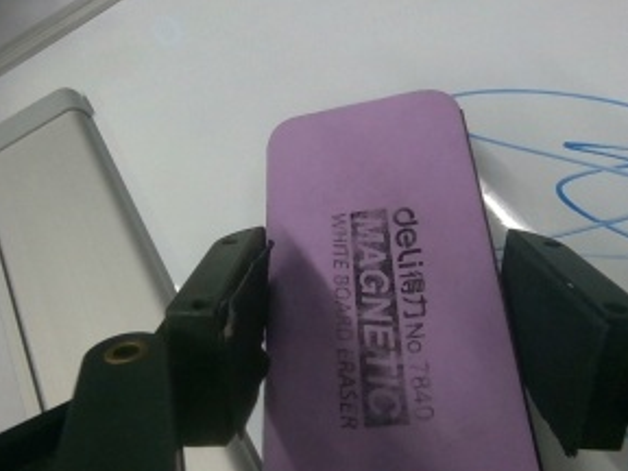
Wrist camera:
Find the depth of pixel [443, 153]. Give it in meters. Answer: around 0.093 m
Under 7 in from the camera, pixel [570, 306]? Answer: yes
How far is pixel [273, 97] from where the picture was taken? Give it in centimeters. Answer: around 17.5 cm
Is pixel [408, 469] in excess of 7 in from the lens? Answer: no
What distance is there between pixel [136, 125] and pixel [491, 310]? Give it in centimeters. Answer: around 15.8 cm
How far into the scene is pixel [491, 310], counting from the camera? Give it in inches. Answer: around 3.1 in
